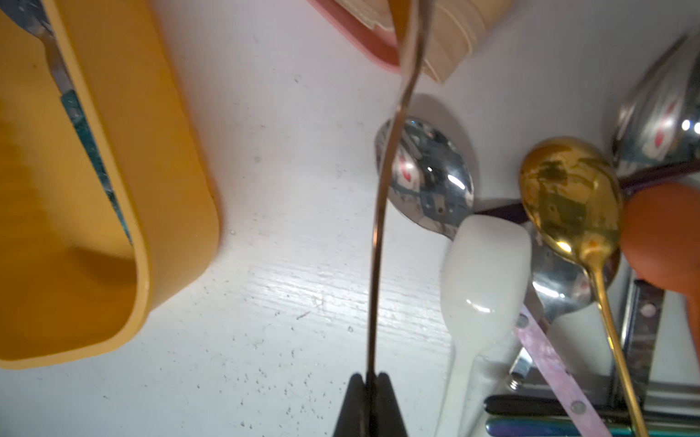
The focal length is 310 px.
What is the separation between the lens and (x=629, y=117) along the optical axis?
0.408 feet

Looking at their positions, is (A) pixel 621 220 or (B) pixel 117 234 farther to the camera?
(B) pixel 117 234

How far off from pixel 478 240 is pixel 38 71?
295 mm

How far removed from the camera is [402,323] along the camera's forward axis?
0.585ft

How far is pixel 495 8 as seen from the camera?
0.361 feet

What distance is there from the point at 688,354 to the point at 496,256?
107 mm

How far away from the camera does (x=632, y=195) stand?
0.131 metres

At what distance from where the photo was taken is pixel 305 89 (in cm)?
16.7

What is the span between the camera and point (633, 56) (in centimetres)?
12.6

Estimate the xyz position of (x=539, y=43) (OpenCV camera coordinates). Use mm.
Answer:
(85, -73, 134)

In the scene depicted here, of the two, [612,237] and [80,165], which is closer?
[612,237]

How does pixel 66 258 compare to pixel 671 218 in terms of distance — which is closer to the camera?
pixel 671 218

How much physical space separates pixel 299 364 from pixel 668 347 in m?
0.199

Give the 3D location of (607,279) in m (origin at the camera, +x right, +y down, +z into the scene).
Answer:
(0.119, 0.027, 0.138)

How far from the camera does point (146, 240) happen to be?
13.3 centimetres

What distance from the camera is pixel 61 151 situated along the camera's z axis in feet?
0.726

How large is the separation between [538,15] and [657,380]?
0.571 feet

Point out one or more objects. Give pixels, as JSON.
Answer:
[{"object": "coppery spoon", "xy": [380, 206]}]
